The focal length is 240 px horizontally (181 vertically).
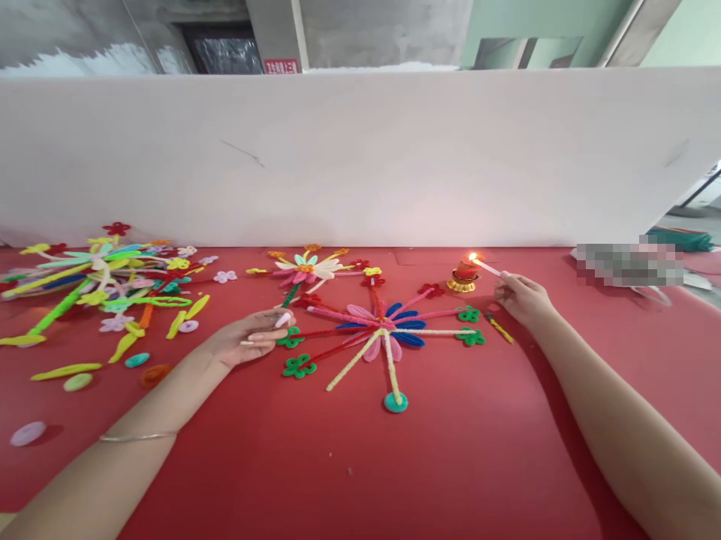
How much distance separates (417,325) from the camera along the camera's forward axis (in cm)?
38.1

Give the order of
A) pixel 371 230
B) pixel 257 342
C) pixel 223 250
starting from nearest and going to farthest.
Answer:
pixel 257 342 → pixel 371 230 → pixel 223 250

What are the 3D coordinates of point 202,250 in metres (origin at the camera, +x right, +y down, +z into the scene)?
(-0.406, -0.067, 0.645)

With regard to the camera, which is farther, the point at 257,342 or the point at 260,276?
the point at 260,276

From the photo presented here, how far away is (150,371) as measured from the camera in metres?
0.33

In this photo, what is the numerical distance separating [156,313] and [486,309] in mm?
569

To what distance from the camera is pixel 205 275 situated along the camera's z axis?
0.53 meters

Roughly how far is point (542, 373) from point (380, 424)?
0.754 feet

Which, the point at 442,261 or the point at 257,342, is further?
the point at 442,261

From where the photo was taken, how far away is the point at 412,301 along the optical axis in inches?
16.98

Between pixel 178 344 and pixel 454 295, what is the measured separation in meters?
0.47

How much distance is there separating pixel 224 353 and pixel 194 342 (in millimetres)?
118

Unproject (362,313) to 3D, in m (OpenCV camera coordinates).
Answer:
(0.004, 0.097, 0.403)

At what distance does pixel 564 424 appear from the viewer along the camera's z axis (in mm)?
256

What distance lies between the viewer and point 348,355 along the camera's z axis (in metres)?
0.34

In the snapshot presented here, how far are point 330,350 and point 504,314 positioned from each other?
29.6 centimetres

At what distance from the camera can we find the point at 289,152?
0.54 m

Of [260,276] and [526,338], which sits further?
[260,276]

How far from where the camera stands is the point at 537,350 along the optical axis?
339 millimetres

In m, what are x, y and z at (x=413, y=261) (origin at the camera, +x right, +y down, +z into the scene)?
(0.124, -0.024, 0.554)

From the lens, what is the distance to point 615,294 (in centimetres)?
43.9

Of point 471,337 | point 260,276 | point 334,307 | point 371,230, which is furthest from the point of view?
point 371,230

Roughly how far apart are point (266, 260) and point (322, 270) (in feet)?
0.51
